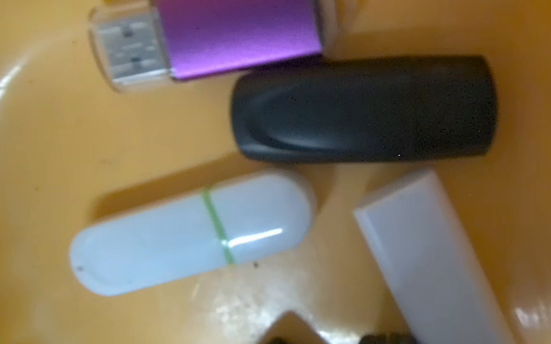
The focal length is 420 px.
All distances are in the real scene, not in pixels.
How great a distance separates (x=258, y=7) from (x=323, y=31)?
1.3 centimetres

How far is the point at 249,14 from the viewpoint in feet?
0.26

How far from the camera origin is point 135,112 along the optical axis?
0.331ft

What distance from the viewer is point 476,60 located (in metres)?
0.07

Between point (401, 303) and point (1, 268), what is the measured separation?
0.306ft

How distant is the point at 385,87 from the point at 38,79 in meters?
0.07

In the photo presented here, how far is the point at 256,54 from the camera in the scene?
0.08 m

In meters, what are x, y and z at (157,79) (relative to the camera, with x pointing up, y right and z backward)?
(0.018, -0.022, -0.091)

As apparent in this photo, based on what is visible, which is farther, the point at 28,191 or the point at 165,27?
the point at 28,191

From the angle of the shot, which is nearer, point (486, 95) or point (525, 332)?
point (486, 95)

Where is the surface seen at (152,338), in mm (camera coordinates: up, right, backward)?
(-38, -29, -122)

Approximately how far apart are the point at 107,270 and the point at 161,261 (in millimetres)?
13

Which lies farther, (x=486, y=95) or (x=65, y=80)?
(x=65, y=80)

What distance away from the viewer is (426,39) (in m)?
0.08

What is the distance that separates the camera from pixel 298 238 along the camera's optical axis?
94 millimetres

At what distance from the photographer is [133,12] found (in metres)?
0.09

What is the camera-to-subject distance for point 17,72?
10.2cm
